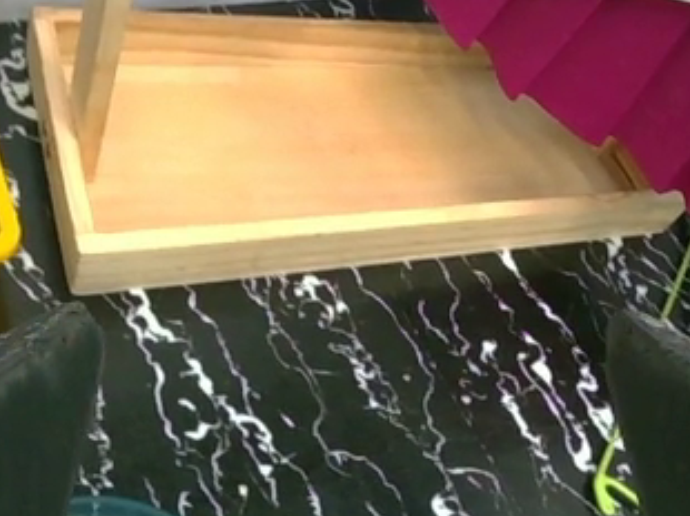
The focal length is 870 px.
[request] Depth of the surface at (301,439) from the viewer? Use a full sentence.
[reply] From where the picture was taken, the surface at (301,439) is about 0.599 m away.
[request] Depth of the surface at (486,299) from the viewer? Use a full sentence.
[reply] From where the picture was taken, the surface at (486,299) is about 0.727 m away.
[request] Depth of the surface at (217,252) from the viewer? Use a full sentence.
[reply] From where the picture was taken, the surface at (217,252) is about 0.616 m away.
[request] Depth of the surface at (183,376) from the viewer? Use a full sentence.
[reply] From where the picture was taken, the surface at (183,376) is about 0.597 m away.
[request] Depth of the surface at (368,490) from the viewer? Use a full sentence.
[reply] From where the picture was taken, the surface at (368,490) is about 0.593 m away.
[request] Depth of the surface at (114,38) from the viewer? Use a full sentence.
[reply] From where the picture was taken, the surface at (114,38) is about 0.548 m away.
